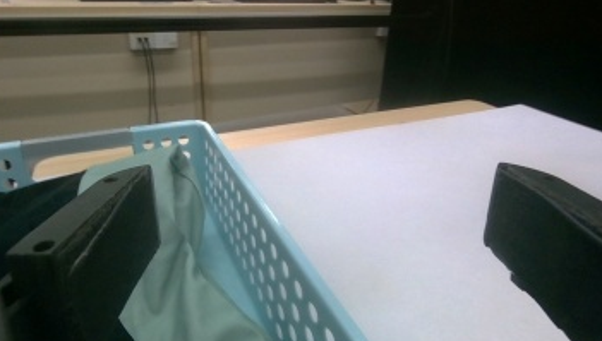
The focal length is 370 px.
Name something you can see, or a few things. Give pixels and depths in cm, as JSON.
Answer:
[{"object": "green cloth", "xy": [179, 293], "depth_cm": 20.5}]

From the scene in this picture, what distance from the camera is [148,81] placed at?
1.369 m

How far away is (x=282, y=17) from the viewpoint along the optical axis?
3.824 feet

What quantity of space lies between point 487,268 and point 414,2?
53.00 inches

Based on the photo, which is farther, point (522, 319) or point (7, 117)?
point (7, 117)

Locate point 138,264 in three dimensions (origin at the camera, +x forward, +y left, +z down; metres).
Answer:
(0.083, 0.037, 0.021)

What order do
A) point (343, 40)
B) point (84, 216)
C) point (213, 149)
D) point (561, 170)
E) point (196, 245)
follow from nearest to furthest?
point (84, 216)
point (196, 245)
point (213, 149)
point (561, 170)
point (343, 40)

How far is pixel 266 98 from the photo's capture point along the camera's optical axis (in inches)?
67.11

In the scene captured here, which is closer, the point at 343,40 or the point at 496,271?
the point at 496,271

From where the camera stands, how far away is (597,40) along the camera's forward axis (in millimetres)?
1149

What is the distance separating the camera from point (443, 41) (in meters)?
1.484

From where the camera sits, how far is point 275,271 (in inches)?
8.31

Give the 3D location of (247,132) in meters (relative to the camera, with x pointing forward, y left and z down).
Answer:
(0.571, 0.083, -0.059)

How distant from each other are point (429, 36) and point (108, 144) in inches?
57.23

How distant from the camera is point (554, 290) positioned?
0.076m

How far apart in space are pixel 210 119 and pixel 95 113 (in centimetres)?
45.3

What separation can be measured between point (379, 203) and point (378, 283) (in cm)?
11.6

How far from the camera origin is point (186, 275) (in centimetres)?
21.0
